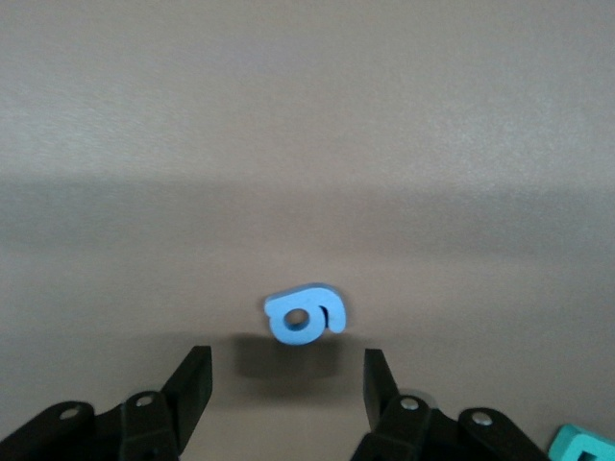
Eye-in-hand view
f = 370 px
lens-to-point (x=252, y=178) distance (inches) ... 6.2
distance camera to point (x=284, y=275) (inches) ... 6.5
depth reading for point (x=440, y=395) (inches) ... 7.0
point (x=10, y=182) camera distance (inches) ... 6.2
